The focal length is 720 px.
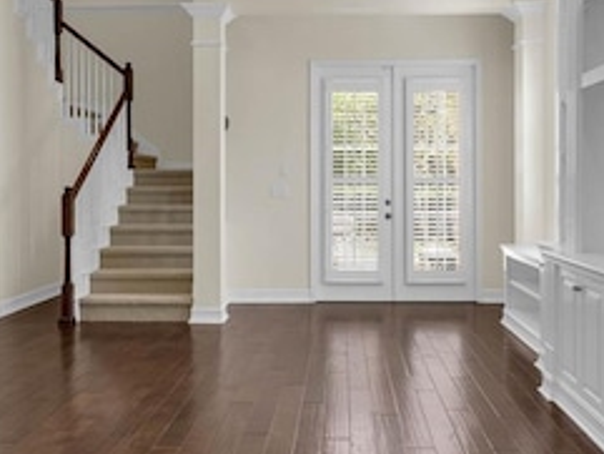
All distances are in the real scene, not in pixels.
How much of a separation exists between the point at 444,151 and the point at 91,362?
3961 mm

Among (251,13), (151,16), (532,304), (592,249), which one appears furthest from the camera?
(151,16)

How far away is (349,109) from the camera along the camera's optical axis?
23.9 feet

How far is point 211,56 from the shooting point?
6.44 m

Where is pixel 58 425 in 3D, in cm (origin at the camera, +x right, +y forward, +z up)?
(-123, 381, -100)

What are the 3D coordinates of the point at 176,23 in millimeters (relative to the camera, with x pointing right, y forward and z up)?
(-1668, 9626, 2750)

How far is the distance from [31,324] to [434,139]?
4.17 metres

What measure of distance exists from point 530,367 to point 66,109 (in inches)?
224

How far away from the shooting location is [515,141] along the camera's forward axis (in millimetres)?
7036

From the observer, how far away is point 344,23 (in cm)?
729

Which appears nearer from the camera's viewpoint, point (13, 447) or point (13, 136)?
point (13, 447)

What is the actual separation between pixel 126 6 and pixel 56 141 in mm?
1894

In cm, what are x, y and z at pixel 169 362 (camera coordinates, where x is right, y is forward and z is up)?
(-91, 509, -92)

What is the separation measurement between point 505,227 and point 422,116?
139 cm

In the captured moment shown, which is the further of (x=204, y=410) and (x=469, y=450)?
(x=204, y=410)

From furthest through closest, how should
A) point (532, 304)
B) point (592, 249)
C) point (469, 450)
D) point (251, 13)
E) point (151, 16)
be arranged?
1. point (151, 16)
2. point (251, 13)
3. point (532, 304)
4. point (592, 249)
5. point (469, 450)

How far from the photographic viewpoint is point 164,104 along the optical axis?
9.66 metres

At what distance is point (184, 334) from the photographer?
6.03 meters

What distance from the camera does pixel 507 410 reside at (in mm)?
3905

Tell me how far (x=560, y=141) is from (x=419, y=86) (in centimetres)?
302

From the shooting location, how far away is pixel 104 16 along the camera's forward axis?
31.5ft

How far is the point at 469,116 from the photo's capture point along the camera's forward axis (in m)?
7.18

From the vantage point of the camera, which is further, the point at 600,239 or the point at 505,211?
the point at 505,211
